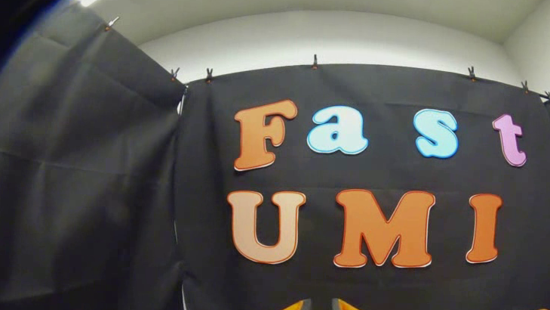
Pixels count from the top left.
[INFO] the surface at (313, 172) distance from lens: 86.3 cm
[INFO] the surface at (309, 293) z-depth: 71.0 cm
[INFO] nearest to cam (the surface at (306, 215)|the surface at (274, 70)): The surface at (306, 215)
[INFO] distance camera to the surface at (517, 294): 38.2 cm
[INFO] the surface at (456, 179) depth (from camera): 66.2 cm
[INFO] camera depth of the surface at (453, 171): 67.9 cm
